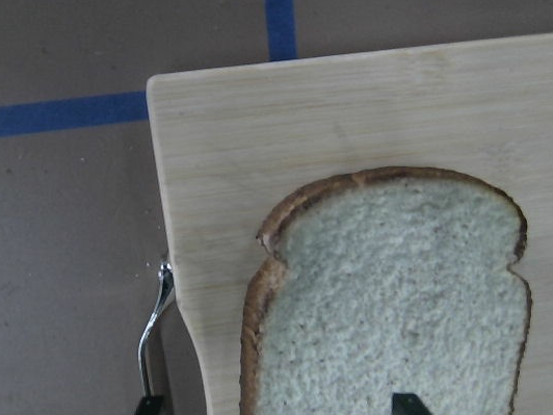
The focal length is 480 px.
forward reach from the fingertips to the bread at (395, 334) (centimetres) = 1.7
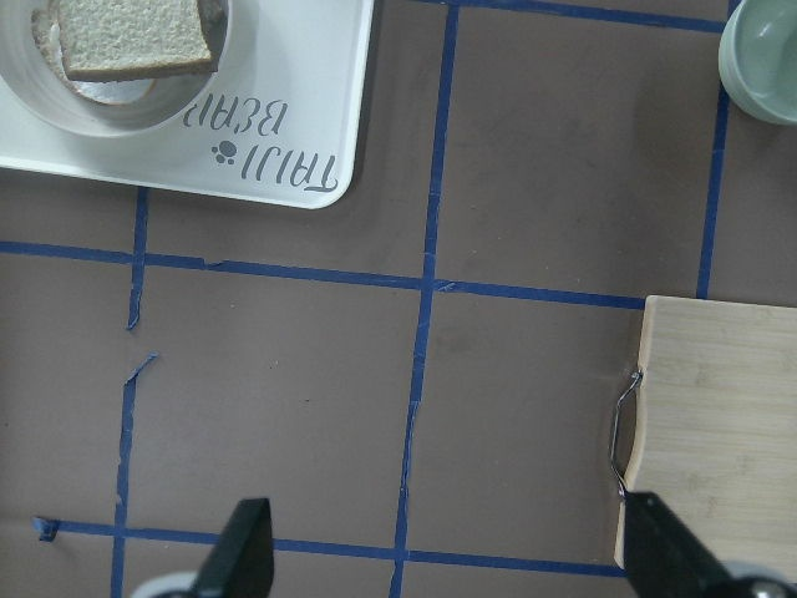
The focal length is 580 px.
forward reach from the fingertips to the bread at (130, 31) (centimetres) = 30.0
